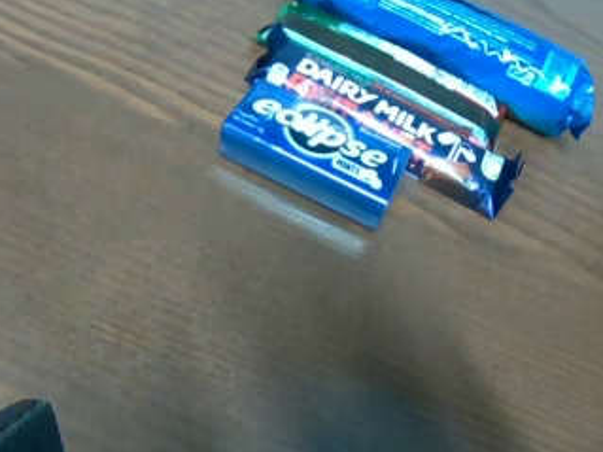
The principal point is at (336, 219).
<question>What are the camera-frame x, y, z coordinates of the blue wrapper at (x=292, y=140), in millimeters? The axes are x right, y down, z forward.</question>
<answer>(-19, -32, 262)</answer>
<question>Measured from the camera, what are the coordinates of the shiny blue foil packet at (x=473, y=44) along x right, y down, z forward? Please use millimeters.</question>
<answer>(70, -89, 316)</answer>
